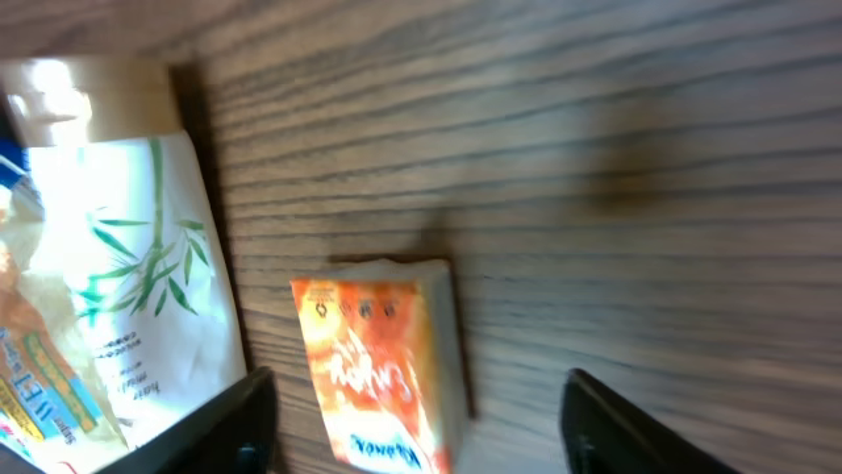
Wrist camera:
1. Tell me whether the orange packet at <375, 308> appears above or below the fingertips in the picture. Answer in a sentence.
In the picture, the orange packet at <375, 308> is above the fingertips.
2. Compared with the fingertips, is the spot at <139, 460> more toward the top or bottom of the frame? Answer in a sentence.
The spot at <139, 460> is nearer the bottom of the frame than the fingertips.
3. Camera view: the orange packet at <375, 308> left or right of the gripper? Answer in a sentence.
Compared with the jaws, the orange packet at <375, 308> is off to the left.
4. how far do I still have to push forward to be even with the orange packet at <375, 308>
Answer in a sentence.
The gripper's remaining advance to be level with the orange packet at <375, 308> is 3.8 cm.
